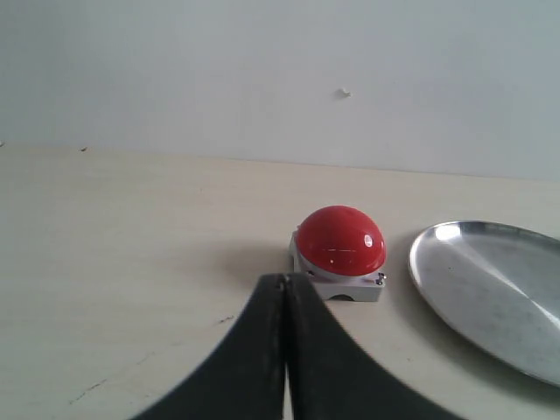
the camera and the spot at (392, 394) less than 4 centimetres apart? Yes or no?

No

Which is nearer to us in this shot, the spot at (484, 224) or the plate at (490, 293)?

plate at (490, 293)

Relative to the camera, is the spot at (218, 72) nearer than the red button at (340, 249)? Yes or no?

No

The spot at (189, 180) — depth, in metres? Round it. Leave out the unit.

0.61

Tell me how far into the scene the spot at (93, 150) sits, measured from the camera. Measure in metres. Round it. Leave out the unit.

0.67

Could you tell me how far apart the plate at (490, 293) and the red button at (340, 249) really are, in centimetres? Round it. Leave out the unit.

18

